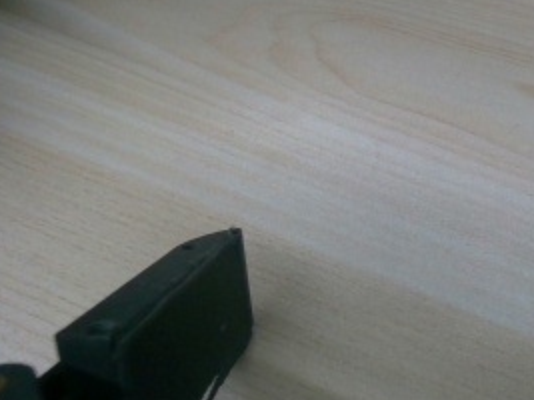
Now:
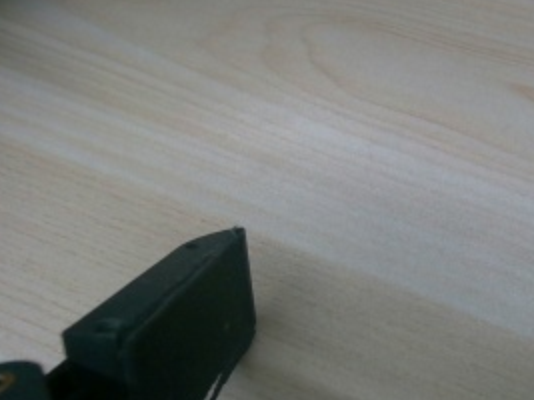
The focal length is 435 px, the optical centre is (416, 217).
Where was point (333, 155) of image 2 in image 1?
[340, 153]
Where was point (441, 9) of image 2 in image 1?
[449, 7]
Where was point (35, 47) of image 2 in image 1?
[43, 41]
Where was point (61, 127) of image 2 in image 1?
[68, 122]
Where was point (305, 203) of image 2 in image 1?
[312, 201]
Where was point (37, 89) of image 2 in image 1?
[45, 83]
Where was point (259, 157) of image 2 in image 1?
[266, 154]
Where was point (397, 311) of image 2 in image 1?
[403, 310]
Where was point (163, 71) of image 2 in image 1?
[170, 67]
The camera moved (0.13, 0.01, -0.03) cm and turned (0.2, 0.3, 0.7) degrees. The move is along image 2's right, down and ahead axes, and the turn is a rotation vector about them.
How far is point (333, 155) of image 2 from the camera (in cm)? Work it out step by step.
Same point in image 1: (340, 153)
Lens distortion: small
With the camera's turn undone = (340, 153) rotated by (-0.2, -0.3, -0.7) degrees = (337, 155)
Parallax in x = 337 − 333 = 4 px, too small to triangulate
Depth ≈ 12.1 cm
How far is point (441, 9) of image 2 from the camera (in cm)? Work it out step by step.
Same point in image 1: (449, 7)
Lens distortion: small
With the camera's turn undone = (449, 7) rotated by (-0.2, -0.3, -0.7) degrees = (444, 9)
Parallax in x = 444 − 441 = 3 px, too small to triangulate
Depth ≈ 14.8 cm
